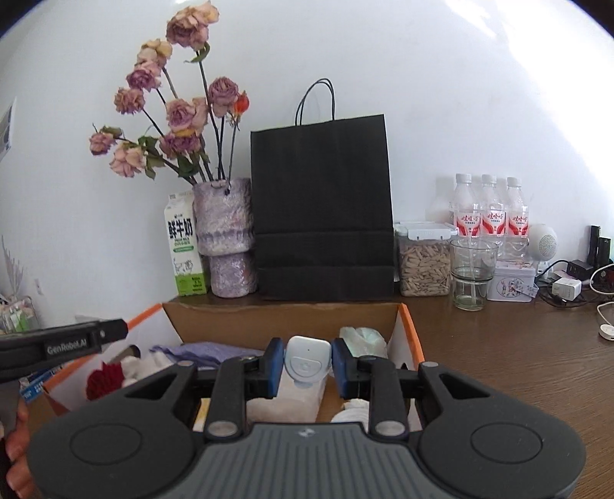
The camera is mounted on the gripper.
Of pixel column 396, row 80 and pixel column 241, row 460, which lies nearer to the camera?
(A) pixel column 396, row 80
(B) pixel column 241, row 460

B

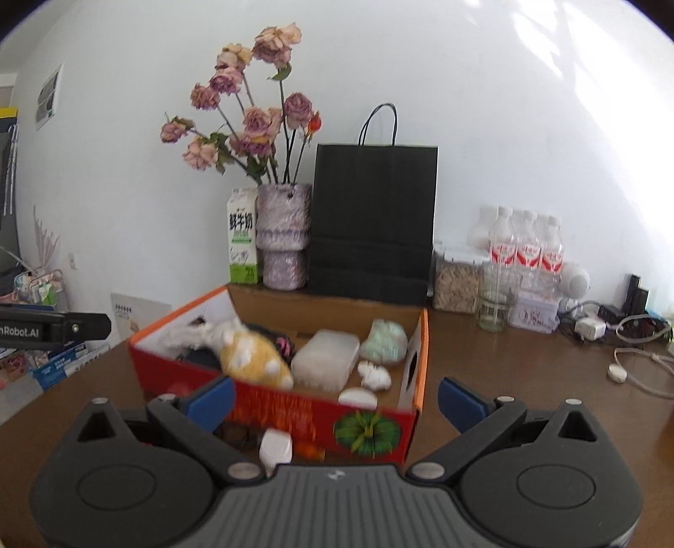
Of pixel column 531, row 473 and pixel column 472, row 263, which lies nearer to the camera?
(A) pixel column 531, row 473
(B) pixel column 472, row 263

A

